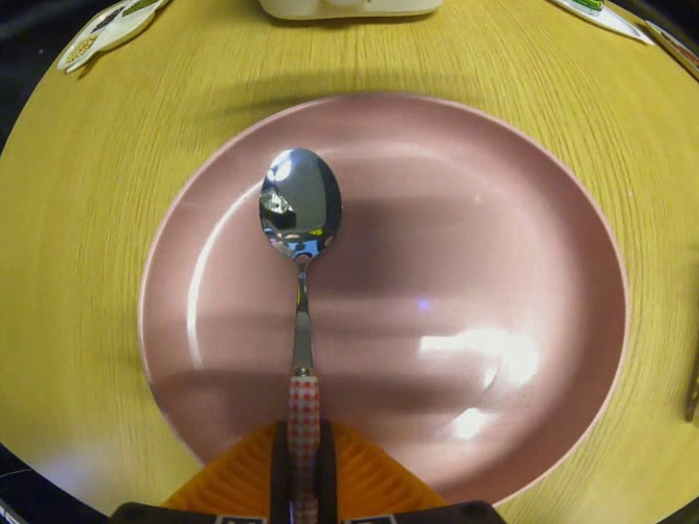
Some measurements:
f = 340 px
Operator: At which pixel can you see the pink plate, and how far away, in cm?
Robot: (498, 221), 14 cm
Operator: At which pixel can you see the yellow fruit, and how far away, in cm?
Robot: The camera can't see the yellow fruit from here.
